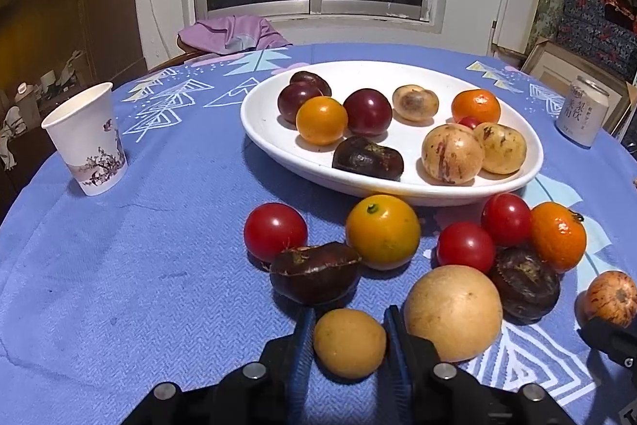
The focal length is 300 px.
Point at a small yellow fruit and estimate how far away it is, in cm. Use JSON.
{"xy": [349, 343], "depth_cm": 10.2}
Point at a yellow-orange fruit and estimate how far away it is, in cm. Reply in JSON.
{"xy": [383, 231], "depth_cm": 13.4}
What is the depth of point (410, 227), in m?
0.138
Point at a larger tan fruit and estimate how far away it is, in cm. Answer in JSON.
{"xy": [453, 312], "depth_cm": 11.0}
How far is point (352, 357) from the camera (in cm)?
10.1
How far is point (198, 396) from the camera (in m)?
0.068
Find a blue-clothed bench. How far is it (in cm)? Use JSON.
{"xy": [111, 286], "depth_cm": 13.5}
